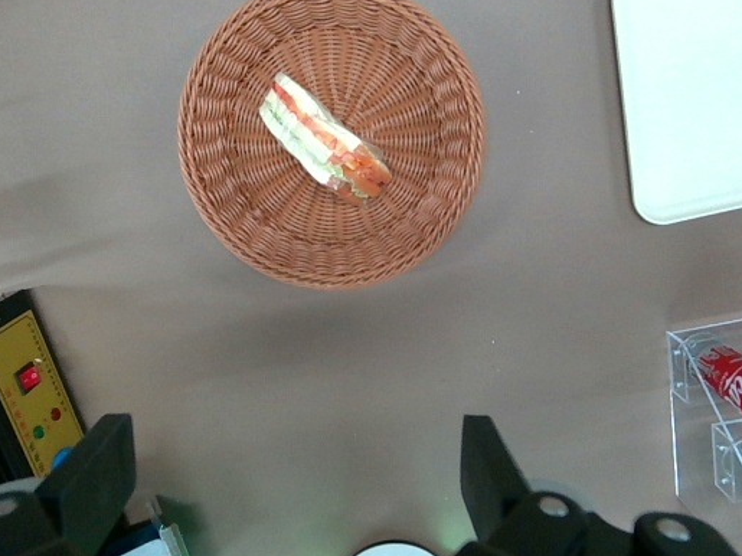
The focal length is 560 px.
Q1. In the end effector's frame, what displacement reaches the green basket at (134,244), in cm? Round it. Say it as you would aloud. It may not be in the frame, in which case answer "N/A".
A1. N/A

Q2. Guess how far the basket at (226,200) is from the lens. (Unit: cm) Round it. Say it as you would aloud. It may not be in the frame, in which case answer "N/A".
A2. fifty-seven centimetres

